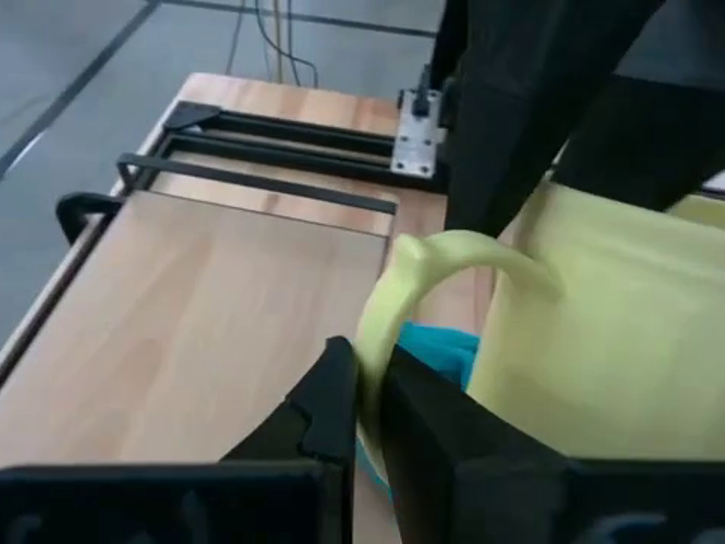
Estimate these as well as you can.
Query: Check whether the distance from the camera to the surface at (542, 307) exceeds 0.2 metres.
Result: No.
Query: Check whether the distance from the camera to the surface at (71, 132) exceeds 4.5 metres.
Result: No.
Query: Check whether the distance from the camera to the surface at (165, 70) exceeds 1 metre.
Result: Yes.
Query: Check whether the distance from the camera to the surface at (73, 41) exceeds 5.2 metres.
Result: No.
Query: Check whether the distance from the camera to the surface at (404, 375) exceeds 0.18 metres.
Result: No.
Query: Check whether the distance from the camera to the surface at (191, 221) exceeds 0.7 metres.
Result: No.
